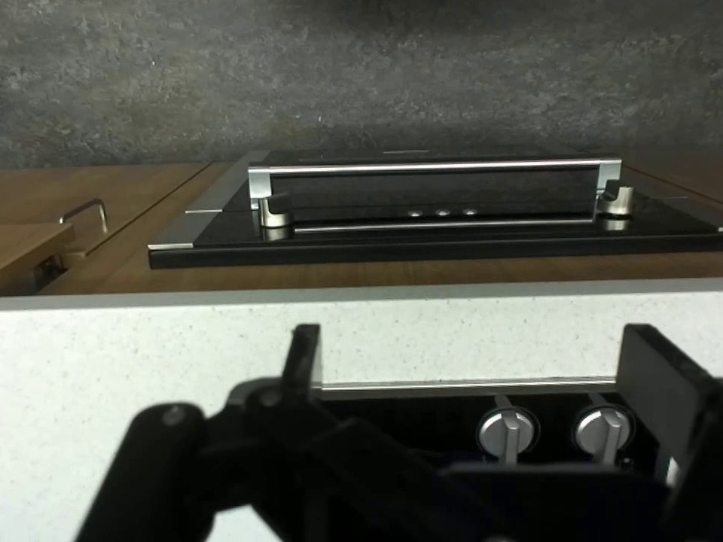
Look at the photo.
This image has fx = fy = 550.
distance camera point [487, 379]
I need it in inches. 16.9in
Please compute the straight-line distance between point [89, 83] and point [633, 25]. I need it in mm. 1130mm
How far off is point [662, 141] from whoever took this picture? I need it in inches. 46.9in
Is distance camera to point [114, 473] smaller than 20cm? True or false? True
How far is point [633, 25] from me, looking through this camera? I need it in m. 1.114m
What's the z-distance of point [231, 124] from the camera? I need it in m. 1.197m
